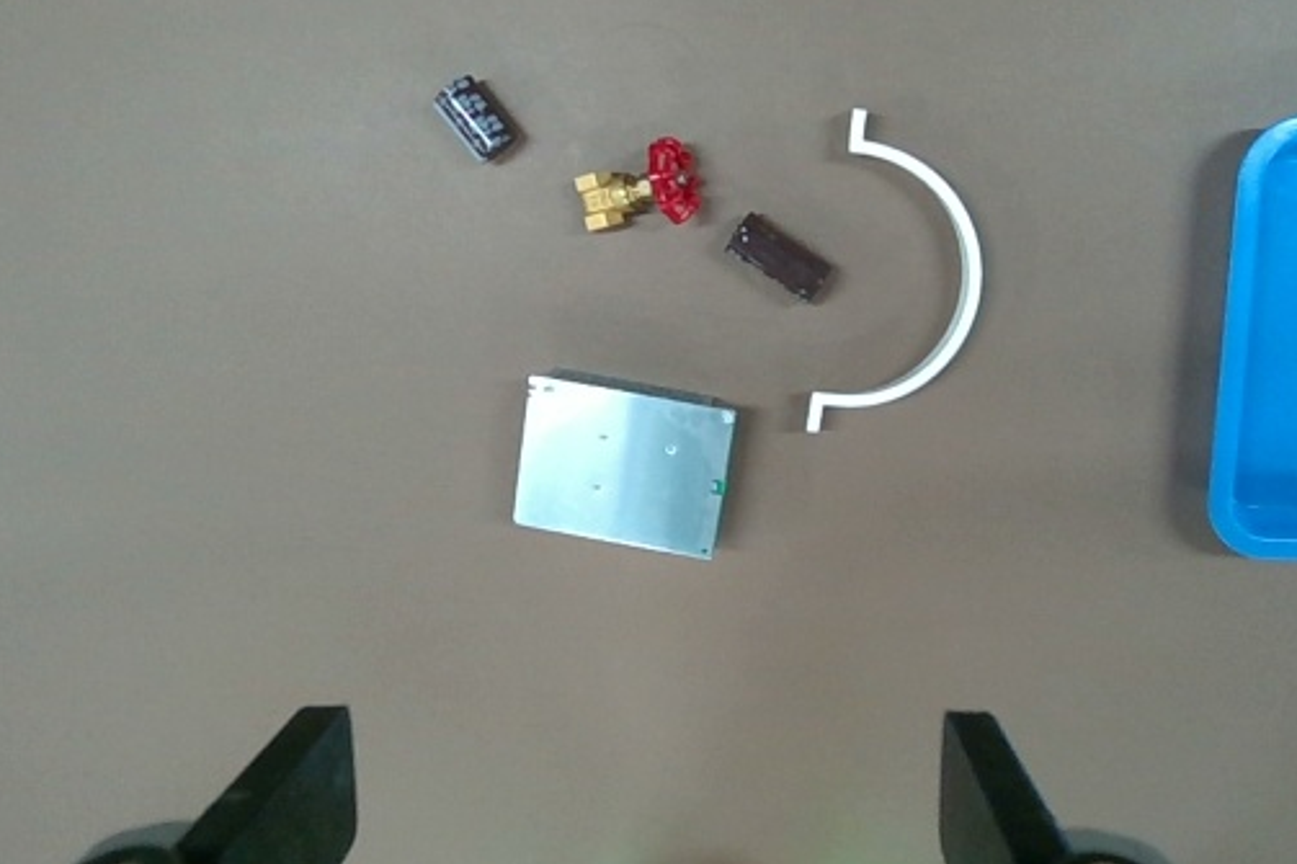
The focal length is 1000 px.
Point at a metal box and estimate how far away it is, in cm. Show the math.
Location: (625, 465)
Opposite edges: (522, 444), (725, 481)
Apparent span = √((725 − 522)² + (481 − 444)²) = 206 px
Physical span ≈ 12.9 cm
Distance from the camera = focal length × physical span / apparent span = 1000 × 12.9 / 206 = 62.6 cm
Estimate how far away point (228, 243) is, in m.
0.662
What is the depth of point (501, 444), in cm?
66.9
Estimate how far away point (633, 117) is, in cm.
62.3
